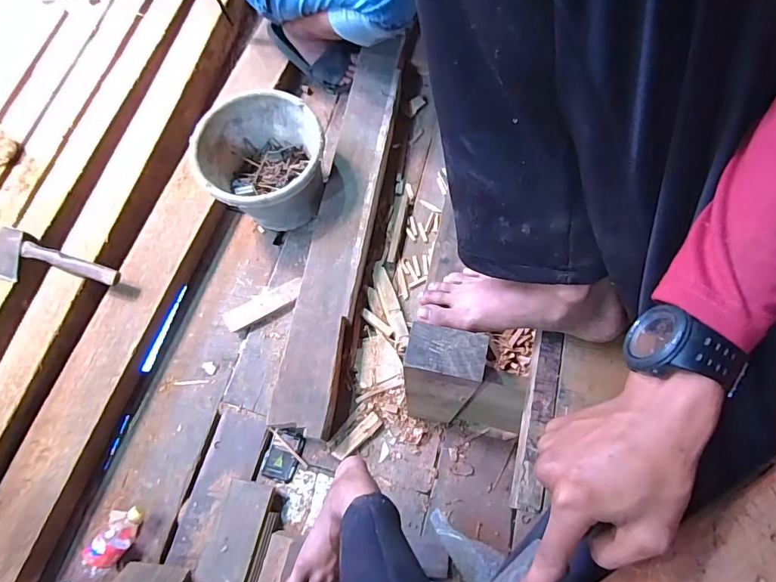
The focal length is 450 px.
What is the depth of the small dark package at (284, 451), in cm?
94.3
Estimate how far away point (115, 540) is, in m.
0.82
